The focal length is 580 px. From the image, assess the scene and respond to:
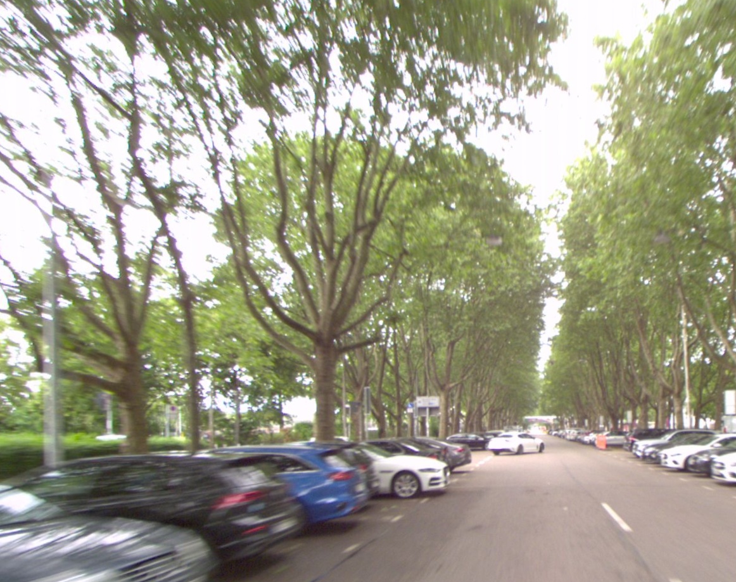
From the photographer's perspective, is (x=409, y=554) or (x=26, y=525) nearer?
(x=26, y=525)

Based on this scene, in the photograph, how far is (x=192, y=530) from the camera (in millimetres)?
6331

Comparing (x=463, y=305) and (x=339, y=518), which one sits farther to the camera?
(x=463, y=305)

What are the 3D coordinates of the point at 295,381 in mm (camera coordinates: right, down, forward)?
(-5149, 6973, 47442)

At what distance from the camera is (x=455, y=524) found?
31.9 feet

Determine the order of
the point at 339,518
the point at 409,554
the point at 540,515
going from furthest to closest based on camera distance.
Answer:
1. the point at 540,515
2. the point at 339,518
3. the point at 409,554

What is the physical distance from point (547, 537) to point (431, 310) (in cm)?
3785

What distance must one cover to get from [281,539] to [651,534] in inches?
213

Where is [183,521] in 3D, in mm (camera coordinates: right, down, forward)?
(-1869, 2398, 6396)

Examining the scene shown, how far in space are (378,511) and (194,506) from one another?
640cm

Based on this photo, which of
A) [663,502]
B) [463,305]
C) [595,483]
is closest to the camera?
[663,502]

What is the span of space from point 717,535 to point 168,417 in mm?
38817

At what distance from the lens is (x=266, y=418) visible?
44.1 meters

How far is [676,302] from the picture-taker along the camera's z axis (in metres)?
32.0

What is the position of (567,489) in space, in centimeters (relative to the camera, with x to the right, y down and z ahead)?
(521, 506, 1402)

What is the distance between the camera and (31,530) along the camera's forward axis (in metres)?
5.57

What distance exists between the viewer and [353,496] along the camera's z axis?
9.19 metres

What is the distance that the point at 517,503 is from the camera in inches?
468

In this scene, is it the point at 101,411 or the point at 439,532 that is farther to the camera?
the point at 101,411

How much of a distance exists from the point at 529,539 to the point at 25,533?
19.2ft

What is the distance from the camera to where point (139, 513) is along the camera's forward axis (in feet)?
21.5

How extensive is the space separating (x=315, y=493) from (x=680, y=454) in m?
14.7

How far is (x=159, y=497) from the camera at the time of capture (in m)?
8.06
